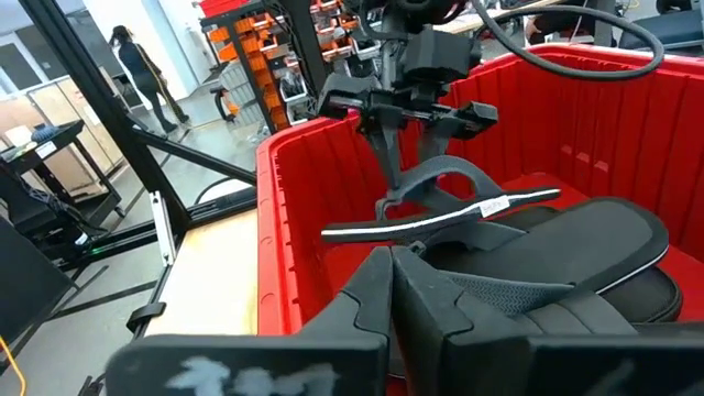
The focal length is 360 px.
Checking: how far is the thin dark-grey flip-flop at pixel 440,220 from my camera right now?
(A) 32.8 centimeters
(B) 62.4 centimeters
(A) 32.8 centimeters
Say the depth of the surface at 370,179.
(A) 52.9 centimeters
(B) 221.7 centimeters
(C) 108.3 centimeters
(A) 52.9 centimeters
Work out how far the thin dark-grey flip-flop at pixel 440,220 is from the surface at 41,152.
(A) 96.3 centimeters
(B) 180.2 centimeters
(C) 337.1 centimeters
(C) 337.1 centimeters
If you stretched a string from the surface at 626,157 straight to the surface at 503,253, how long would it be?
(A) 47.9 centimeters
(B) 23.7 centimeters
(B) 23.7 centimeters
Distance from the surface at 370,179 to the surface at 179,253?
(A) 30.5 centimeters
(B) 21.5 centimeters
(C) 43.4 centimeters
(C) 43.4 centimeters
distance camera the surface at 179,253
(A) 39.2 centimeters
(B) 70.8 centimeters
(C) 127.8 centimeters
(B) 70.8 centimeters
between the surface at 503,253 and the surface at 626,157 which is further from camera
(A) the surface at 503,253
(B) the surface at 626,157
(B) the surface at 626,157
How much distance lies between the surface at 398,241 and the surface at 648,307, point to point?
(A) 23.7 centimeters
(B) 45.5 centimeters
(A) 23.7 centimeters
